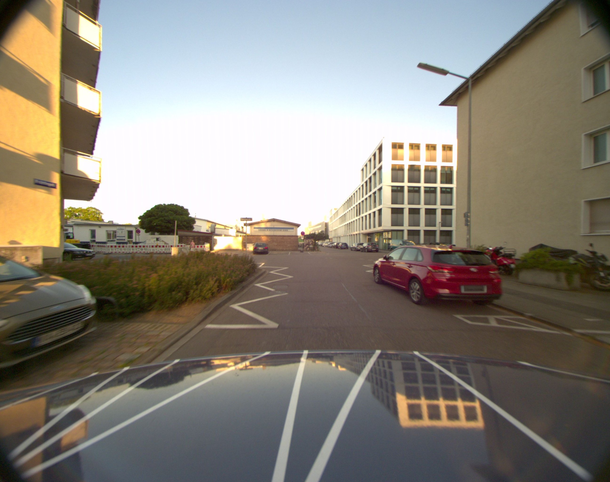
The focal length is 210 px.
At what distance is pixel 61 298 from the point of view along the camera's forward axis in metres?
3.02

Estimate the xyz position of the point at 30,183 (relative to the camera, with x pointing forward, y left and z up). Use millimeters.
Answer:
(6918, 8921, 1930)

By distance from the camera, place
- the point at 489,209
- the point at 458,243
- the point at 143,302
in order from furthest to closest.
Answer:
the point at 458,243 > the point at 489,209 > the point at 143,302

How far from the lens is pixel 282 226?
32.2 m

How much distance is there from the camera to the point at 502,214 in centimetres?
1215

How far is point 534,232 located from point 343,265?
33.0 feet

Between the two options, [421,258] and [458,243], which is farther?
[458,243]

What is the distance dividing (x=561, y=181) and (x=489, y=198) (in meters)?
3.42

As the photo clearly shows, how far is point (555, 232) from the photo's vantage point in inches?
383

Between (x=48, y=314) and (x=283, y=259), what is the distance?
53.8 feet

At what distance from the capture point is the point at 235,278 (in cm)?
624

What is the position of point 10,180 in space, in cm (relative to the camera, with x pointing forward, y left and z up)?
(648, 895, 191)

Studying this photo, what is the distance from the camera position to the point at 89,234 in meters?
35.0

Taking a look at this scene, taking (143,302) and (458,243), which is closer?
(143,302)

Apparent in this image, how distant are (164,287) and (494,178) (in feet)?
55.7

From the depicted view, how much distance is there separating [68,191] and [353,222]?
50299mm

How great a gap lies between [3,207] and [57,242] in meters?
1.71

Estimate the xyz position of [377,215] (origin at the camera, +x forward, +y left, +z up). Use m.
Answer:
(36.04, -11.94, 4.73)

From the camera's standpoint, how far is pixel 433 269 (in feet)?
15.6

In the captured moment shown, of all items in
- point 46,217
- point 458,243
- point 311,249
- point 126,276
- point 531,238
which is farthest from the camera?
point 311,249

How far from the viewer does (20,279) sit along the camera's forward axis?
321 cm

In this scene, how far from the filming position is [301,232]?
95.4 feet

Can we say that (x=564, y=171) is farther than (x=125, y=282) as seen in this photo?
Yes
